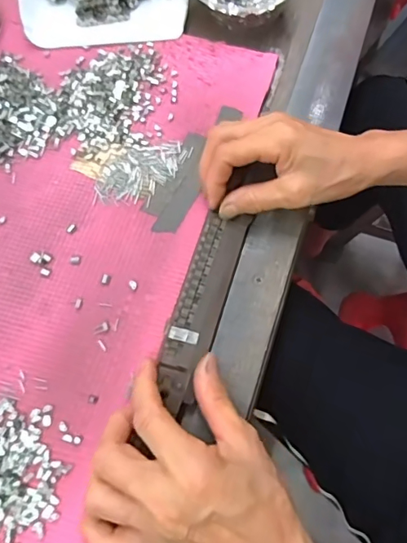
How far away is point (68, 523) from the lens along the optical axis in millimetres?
332

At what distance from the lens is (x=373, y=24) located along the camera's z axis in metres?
1.162

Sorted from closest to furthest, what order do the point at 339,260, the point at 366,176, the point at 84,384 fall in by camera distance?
the point at 366,176 → the point at 84,384 → the point at 339,260

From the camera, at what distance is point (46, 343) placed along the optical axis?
36.2 centimetres

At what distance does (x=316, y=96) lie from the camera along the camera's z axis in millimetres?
385

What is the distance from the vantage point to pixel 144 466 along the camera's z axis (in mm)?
296

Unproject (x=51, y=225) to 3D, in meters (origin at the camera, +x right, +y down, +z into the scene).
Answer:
(-0.114, -0.039, 0.382)

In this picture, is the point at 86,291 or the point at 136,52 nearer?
the point at 86,291

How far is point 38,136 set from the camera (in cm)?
39.8

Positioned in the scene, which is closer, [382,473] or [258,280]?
[258,280]

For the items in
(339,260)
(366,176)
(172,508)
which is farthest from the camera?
(339,260)

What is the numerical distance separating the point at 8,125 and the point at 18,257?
111 mm

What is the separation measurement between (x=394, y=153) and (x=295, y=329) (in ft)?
0.791

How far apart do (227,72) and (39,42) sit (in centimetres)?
17.3

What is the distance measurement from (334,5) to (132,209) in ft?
0.877

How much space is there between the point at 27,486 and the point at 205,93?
306mm

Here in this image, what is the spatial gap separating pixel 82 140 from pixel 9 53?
120 mm

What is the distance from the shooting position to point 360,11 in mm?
394

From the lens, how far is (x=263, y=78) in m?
0.391

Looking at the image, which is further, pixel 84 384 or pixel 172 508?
pixel 84 384

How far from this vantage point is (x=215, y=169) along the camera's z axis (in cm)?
32.6

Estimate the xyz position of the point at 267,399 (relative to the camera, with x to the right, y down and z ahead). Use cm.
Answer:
(6.6, 12.1, 49.3)

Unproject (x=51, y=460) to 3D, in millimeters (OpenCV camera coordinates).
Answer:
(-92, 113, 341)
